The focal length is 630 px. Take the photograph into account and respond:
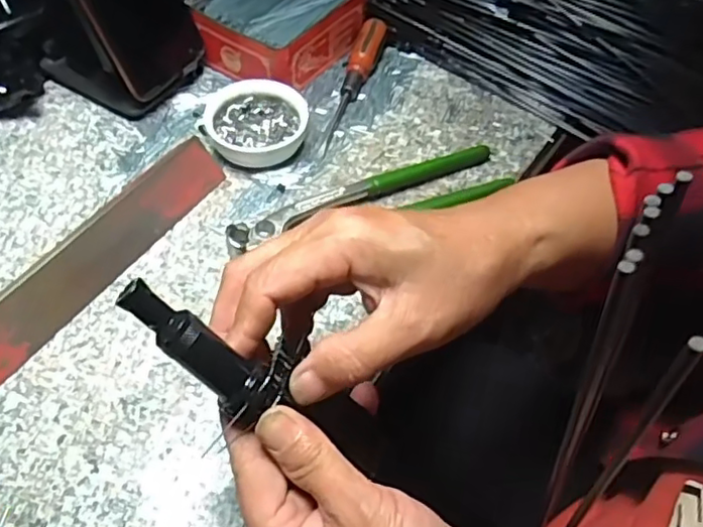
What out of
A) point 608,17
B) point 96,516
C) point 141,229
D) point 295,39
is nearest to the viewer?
point 96,516

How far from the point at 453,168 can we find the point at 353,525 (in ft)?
0.980

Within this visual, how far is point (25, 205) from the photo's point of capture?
42.0 cm

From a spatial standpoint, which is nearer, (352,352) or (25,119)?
(352,352)

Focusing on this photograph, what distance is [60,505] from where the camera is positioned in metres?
0.303

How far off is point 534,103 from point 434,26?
0.108 meters

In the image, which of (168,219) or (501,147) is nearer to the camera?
(168,219)

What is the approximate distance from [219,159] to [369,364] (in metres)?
0.255

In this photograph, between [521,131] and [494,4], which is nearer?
[521,131]

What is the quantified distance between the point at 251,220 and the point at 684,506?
0.947 ft

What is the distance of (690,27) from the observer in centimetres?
52.5

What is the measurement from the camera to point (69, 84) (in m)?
0.494

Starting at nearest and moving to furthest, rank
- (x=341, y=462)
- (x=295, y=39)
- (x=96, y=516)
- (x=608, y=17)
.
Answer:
(x=341, y=462) → (x=96, y=516) → (x=295, y=39) → (x=608, y=17)

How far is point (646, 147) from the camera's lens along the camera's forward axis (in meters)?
0.320

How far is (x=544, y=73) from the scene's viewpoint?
0.527 m

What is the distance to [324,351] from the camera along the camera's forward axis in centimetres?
24.7

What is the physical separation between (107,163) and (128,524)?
0.854 ft

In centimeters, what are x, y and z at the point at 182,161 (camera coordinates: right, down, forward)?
(-11.5, -6.9, 42.2)

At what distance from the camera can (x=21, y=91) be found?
0.449 m

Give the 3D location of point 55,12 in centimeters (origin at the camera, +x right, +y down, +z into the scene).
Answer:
(-23.1, -19.6, 48.6)

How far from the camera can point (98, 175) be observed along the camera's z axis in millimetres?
441

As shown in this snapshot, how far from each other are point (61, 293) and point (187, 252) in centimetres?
8.1

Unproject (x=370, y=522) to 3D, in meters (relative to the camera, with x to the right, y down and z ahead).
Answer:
(0.007, 0.092, 0.221)
